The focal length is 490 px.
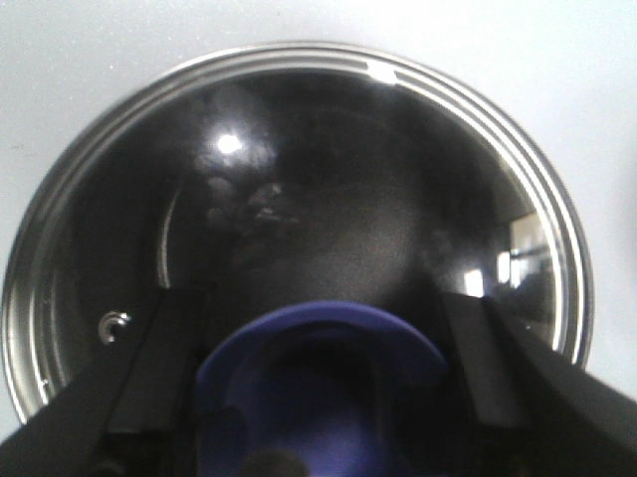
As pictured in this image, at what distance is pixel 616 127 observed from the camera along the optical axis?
0.751 ft

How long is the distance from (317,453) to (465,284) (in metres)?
0.134

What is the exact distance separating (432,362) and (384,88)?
12.5cm

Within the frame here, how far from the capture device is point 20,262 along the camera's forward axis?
0.152 meters

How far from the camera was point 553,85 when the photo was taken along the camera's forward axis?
0.223 metres

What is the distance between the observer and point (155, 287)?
0.216m

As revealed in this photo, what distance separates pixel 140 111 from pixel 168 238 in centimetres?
6.8

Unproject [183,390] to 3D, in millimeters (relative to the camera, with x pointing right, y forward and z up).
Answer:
(-23, 85, -30)

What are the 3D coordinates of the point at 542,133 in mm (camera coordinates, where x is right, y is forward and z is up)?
(102, 226, 39)

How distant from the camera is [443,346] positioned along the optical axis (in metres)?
0.100

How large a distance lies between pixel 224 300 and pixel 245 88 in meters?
0.096

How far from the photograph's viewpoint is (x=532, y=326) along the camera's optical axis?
0.602 ft

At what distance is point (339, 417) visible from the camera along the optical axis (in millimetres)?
101

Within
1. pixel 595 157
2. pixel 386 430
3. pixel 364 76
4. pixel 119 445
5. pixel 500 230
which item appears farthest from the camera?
pixel 595 157

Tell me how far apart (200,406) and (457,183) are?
154 millimetres

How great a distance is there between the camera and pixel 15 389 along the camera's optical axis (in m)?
0.147

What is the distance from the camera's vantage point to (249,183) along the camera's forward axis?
0.217 metres

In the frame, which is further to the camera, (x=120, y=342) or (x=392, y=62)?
(x=392, y=62)

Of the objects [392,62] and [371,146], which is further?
[371,146]

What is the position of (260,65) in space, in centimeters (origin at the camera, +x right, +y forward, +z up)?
(-2.1, 17.4, 5.4)

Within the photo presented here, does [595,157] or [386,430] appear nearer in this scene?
[386,430]

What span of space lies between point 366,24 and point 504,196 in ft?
0.307

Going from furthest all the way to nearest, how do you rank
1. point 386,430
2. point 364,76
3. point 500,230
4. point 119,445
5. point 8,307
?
point 500,230
point 364,76
point 8,307
point 386,430
point 119,445
